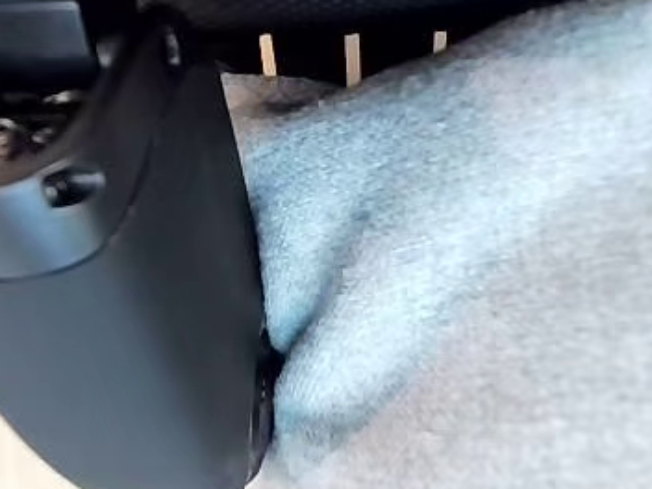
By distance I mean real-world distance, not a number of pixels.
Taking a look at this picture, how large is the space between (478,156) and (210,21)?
4.2 cm

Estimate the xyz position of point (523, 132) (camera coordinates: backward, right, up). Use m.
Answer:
(-0.077, 0.028, 0.016)

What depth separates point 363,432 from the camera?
88mm

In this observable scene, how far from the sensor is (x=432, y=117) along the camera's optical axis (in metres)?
0.08

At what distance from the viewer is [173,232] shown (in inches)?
2.39

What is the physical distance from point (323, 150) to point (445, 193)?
2.0 centimetres

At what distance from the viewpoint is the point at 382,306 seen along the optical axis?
0.08 m

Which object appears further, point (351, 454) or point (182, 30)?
point (351, 454)

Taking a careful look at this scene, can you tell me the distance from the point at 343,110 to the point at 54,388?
5.5 cm

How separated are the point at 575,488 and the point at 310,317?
0.136 ft

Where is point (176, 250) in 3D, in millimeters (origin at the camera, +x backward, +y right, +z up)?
(-62, -16, -1)

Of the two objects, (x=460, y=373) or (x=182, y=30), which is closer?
(x=182, y=30)

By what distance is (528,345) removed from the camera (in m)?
0.07

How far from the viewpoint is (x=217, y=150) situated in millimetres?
68

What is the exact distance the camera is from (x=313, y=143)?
8.8 centimetres

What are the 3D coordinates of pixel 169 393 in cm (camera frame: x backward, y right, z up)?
(-7.1, -1.9, -1.8)

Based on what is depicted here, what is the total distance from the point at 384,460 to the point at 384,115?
5.1cm

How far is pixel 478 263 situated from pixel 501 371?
0.048 ft

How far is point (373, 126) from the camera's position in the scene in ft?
0.28

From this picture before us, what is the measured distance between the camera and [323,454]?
93 mm
